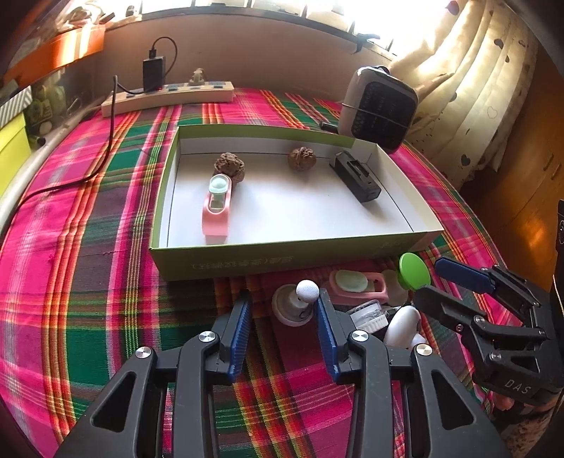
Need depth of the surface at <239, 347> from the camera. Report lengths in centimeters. About 8.0 cm from the camera.
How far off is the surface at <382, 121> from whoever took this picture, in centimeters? 26.6 cm or so.
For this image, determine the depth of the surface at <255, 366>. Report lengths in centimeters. Depth: 10.5 cm.
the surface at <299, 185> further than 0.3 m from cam Nope.
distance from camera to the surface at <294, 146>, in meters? The camera is 0.224 m from the surface at <294, 146>.
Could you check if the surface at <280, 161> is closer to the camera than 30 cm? Yep.
